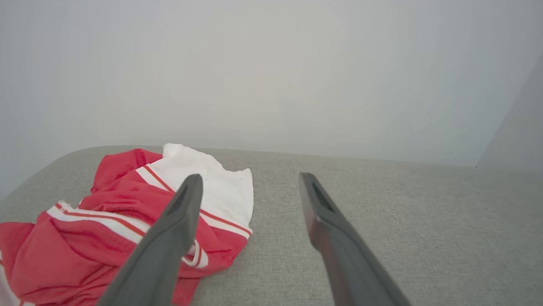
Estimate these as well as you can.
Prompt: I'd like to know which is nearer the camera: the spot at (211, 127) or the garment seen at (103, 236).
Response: the garment seen at (103, 236)

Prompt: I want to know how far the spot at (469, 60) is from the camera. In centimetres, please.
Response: 52.1 cm

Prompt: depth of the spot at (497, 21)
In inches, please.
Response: 19.1 in

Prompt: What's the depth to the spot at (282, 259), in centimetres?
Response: 24.3 cm

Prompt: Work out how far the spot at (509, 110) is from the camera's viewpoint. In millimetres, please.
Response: 596 mm

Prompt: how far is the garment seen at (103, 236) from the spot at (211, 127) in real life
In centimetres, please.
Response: 40.0 cm

